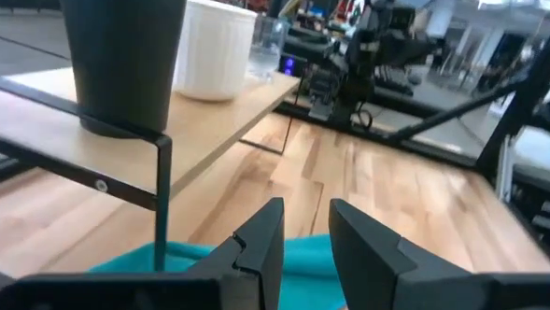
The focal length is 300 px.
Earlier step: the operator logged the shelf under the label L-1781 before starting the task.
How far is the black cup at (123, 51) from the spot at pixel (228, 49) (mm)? It comes to 113 mm.
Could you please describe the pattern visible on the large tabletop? It has a wood-grain pattern of planks in lighter and darker tones.
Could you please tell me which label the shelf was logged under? L-1781
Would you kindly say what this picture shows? A gripper's two dark fingers point toward a tabletop with a teal item on it, beside a raised shelf holding containers, with blurred equipment in the background.
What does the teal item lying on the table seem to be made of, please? Cloth or fabric
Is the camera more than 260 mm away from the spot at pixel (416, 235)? Yes.
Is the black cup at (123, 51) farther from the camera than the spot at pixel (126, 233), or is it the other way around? The spot at pixel (126, 233) is more distant.
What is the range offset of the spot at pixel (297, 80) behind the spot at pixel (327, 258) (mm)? 221 mm behind.
